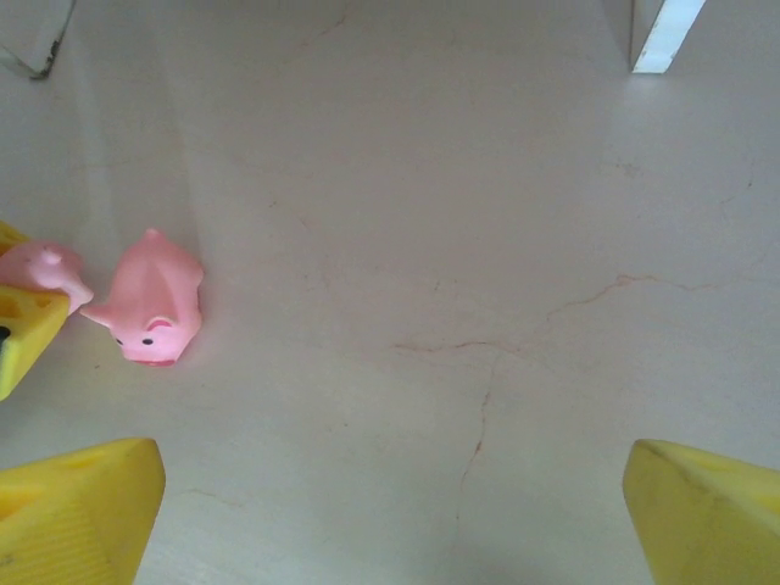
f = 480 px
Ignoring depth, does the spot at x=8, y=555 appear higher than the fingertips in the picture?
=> no
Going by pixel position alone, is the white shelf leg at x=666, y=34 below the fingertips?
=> no
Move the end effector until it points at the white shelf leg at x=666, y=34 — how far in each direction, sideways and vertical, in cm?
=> right 9.2, then up 7.8
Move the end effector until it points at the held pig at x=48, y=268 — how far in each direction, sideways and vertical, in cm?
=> left 12.7, then up 0.2
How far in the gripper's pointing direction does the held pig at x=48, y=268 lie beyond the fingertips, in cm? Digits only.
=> 8.9
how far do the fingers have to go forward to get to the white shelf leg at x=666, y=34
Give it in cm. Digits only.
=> 11.5
